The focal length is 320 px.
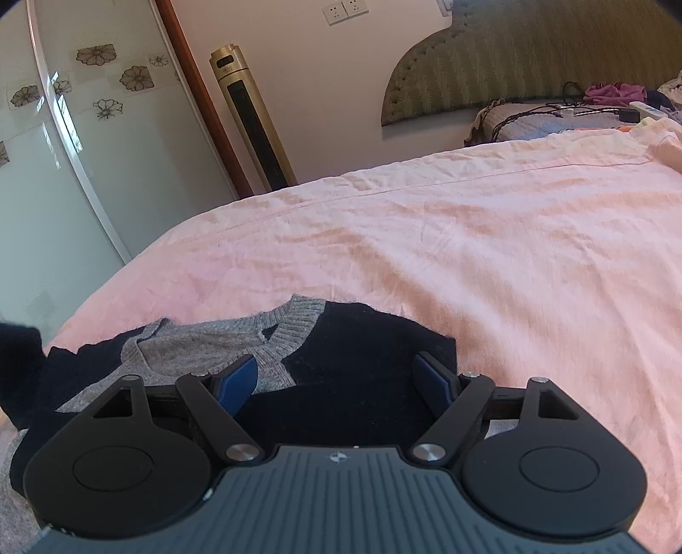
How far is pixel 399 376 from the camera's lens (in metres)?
0.137

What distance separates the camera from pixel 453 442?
61 mm

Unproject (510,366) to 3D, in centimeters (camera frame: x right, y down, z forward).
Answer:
(7.9, 3.7, 12.9)

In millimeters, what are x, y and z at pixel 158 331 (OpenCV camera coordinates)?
(-180, 45, 281)

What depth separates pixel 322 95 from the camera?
44.65 inches

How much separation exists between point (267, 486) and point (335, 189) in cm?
46.0

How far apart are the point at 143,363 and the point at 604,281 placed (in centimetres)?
34.9

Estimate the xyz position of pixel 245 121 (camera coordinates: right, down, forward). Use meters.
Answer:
(-0.351, -0.627, 1.058)

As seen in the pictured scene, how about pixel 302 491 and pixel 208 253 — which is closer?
pixel 302 491

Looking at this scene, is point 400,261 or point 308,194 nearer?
point 400,261

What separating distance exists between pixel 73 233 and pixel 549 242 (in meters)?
1.070

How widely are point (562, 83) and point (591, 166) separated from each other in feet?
3.394

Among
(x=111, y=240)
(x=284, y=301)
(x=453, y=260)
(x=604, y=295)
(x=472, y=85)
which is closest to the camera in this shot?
(x=604, y=295)

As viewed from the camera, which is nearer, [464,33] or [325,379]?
[325,379]

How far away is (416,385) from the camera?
12.6 centimetres

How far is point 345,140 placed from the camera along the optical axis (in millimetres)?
1232

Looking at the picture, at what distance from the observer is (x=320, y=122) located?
1.208 meters

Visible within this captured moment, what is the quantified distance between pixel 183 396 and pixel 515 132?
82.5cm

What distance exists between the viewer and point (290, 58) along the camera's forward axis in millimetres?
1060

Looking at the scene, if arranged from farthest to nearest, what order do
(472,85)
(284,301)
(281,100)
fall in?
(281,100), (472,85), (284,301)

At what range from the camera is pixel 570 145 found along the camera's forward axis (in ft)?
1.055

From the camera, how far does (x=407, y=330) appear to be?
0.542ft

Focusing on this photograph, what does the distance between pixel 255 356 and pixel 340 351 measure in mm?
63
